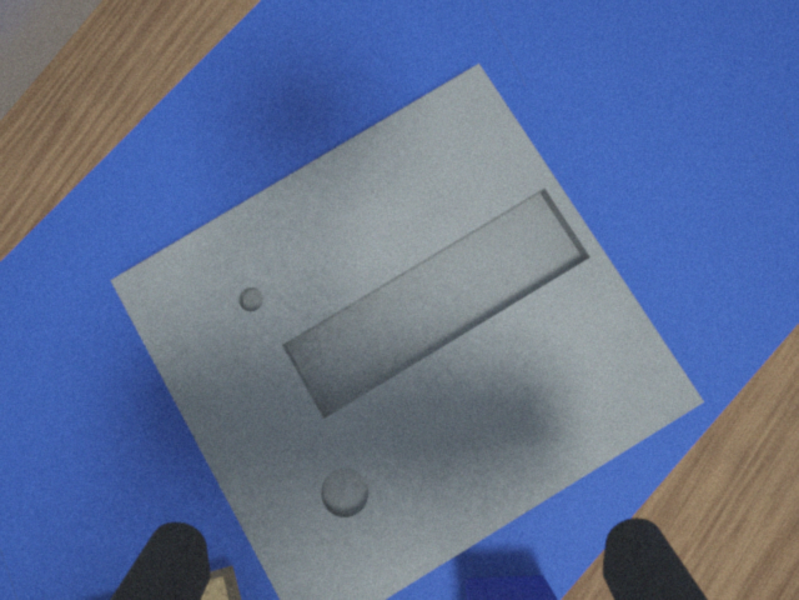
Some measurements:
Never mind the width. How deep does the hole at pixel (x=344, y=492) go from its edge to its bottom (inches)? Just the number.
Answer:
0.2
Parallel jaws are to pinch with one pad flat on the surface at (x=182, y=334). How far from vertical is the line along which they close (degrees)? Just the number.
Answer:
0
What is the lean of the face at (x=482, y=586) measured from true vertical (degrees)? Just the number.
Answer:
0
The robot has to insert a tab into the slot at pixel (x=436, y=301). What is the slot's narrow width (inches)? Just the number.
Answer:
1.2
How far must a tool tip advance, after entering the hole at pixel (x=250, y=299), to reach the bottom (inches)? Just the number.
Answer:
0.2
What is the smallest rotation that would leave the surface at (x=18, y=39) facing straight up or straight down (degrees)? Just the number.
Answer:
90
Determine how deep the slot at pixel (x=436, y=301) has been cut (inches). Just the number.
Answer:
0.3
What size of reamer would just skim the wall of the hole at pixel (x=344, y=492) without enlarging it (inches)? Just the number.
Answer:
0.7
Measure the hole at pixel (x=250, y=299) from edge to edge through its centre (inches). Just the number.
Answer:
0.4
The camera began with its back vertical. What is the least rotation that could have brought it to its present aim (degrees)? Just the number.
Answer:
83
